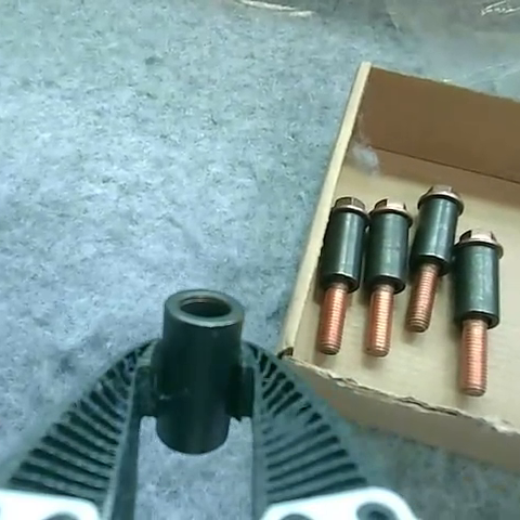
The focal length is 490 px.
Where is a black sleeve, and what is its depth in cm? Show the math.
Position in the image: (198, 374)
Edges: (194, 454), (199, 289)
Apparent size = √((199 − 194)² + (454 − 289)²) = 165 px
Physical size ≈ 4.1 cm
Distance = focal length × physical size ÷ apparent size = 490 × 4.1 ÷ 165 = 12.2 cm
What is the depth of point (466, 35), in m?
0.321
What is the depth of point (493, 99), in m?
0.223
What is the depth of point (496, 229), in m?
0.241
